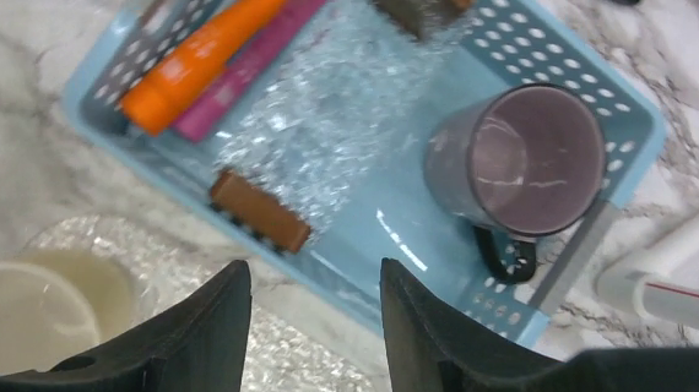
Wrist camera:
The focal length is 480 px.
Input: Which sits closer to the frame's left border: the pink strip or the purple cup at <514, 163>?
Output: the pink strip
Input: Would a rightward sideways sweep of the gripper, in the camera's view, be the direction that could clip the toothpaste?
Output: no
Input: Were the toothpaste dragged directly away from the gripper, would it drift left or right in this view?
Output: left
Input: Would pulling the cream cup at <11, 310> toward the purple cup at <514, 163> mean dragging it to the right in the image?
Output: yes
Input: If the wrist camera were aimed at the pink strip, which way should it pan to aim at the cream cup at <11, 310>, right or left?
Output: left
